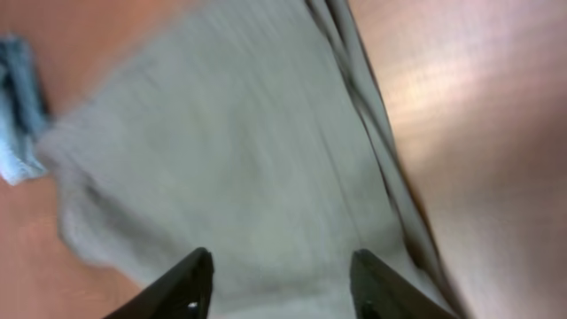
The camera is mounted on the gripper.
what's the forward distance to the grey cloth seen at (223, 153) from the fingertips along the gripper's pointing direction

roughly 16.4 cm

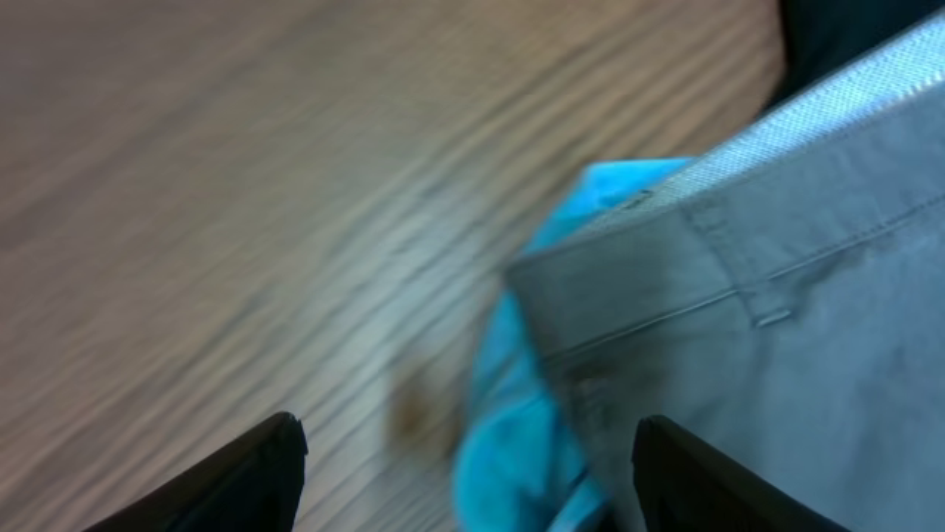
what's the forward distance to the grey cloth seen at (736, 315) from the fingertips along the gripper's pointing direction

roughly 6.9 cm

